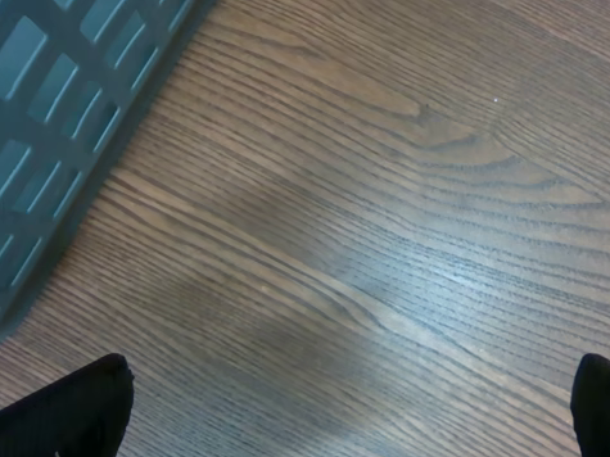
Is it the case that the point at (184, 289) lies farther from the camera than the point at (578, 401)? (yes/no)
Yes.

